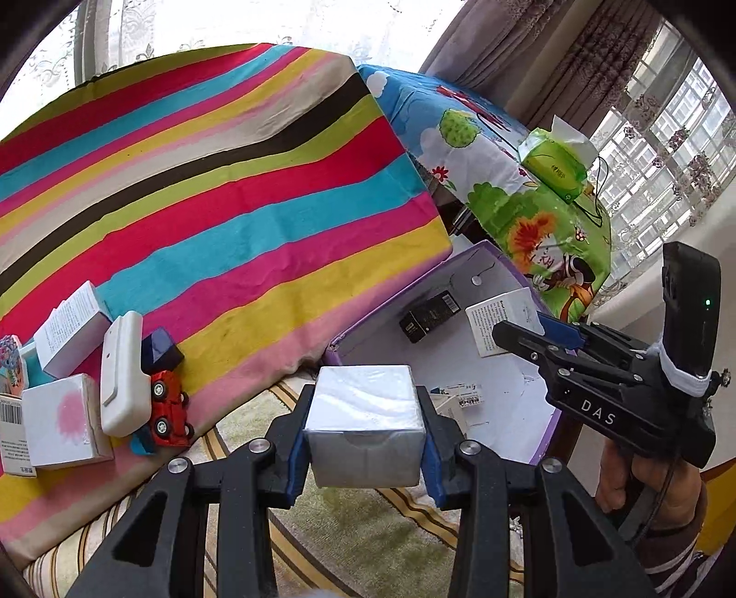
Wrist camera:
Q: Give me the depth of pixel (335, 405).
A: 98 millimeters
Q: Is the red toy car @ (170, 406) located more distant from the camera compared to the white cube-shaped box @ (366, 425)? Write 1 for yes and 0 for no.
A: 1
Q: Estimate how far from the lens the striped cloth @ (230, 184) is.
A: 301 millimeters
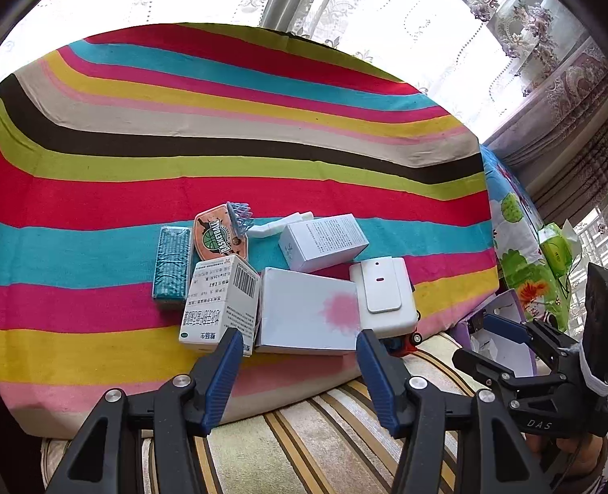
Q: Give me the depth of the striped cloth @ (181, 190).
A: 255 millimeters
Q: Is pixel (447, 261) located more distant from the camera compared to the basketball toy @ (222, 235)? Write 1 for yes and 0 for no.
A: 1
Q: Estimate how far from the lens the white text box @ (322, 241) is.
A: 239 millimeters
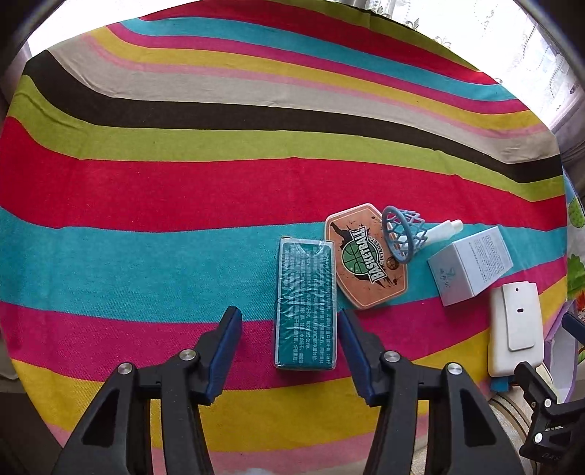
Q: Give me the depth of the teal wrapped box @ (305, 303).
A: 109 millimeters
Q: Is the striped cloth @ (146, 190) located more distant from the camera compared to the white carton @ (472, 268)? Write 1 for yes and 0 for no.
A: 1
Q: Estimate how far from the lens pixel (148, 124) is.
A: 162 millimeters
